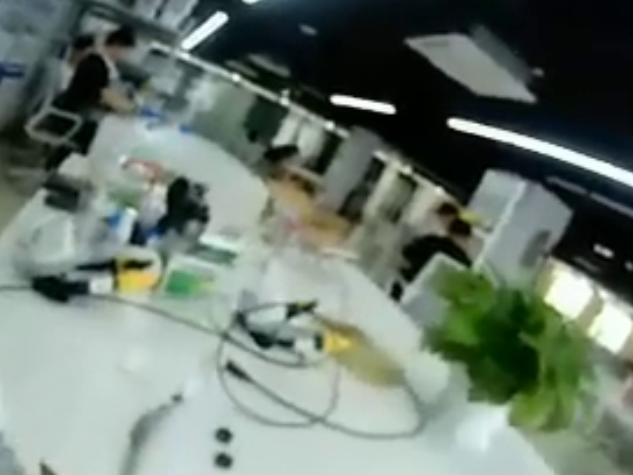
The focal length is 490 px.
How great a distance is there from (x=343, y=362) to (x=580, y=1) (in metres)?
2.76

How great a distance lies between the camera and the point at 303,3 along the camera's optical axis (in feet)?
15.65

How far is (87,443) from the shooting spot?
39.9cm

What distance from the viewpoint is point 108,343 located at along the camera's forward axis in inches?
23.06

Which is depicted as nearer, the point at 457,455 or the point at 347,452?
the point at 347,452

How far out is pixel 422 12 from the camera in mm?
3853

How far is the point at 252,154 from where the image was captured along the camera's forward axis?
19.567 ft

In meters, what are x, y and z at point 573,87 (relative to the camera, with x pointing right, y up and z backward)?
(2.034, 1.312, -3.482)

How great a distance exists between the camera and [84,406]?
448 millimetres

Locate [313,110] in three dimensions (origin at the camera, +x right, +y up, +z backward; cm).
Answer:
(-2.9, 157.9, -597.7)

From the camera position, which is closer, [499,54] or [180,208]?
[180,208]

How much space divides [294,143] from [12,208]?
11.617ft

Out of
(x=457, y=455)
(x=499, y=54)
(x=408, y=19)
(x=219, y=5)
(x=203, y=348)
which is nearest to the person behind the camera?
(x=203, y=348)

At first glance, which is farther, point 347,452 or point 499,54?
point 499,54

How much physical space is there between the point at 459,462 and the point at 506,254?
480.6 cm

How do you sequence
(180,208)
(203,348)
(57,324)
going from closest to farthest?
1. (57,324)
2. (203,348)
3. (180,208)

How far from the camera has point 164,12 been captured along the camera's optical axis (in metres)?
5.38

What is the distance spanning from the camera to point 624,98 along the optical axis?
3087 millimetres

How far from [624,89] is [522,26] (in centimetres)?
85.0

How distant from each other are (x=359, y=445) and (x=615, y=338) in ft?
16.69

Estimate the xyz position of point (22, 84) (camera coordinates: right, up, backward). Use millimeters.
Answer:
(-3149, 1880, -4608)

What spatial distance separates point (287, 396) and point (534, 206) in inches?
205.96

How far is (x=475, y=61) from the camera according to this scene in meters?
3.78
